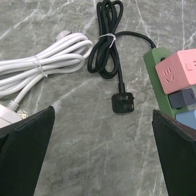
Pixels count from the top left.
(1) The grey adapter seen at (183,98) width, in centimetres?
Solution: 2.8
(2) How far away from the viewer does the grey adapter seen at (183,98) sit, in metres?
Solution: 0.289
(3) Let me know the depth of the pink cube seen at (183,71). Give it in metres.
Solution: 0.270
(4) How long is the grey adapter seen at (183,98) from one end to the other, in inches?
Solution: 1.7
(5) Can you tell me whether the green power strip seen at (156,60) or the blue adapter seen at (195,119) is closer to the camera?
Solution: blue adapter
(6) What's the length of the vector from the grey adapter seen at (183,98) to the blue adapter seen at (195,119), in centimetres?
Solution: 3.9
